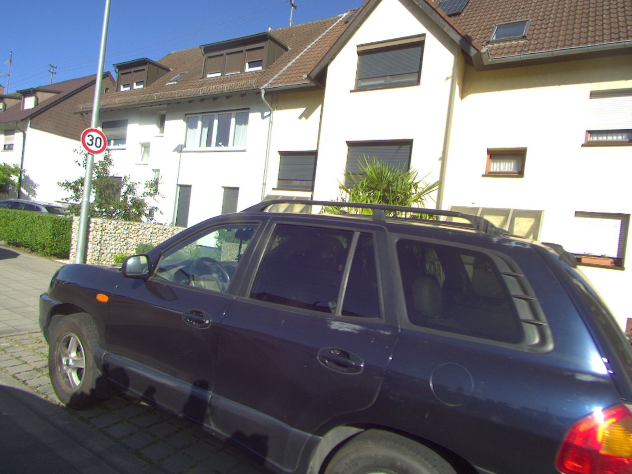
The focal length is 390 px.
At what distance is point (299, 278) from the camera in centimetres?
217

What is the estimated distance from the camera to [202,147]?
16627 millimetres

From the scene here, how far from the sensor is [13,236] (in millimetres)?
11519

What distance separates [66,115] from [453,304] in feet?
101

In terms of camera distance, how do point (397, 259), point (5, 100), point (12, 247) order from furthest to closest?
point (5, 100)
point (12, 247)
point (397, 259)

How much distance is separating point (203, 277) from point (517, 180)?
9536 millimetres

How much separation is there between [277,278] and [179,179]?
52.0 ft

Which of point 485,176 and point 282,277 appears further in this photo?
point 485,176

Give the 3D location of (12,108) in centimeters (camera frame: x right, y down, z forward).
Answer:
(-2269, -924, 2905)

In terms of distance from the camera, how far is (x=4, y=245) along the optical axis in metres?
12.4

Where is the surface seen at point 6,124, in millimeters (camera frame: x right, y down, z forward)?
(-19703, -6891, 24718)

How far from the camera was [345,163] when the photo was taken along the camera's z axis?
38.4ft

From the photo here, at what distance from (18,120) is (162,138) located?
43.7ft

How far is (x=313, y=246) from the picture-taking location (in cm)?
217

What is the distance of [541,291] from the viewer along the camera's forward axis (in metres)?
1.60

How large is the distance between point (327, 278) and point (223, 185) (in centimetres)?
1406

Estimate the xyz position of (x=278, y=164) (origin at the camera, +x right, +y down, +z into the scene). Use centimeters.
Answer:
(-138, -252, 1419)

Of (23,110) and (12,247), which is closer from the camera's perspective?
(12,247)

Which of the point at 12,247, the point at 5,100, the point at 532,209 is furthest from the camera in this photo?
the point at 5,100

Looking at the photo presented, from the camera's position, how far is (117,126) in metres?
19.4

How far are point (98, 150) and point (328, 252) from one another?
9.22 meters

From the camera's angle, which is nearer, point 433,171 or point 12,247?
point 433,171

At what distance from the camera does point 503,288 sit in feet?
5.30
